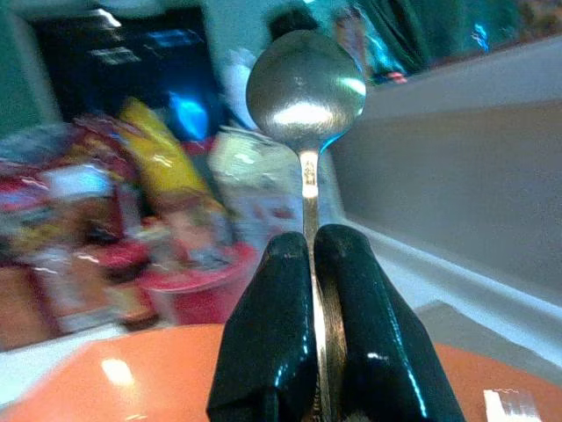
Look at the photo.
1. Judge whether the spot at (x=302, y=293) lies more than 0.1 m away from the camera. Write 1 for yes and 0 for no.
0
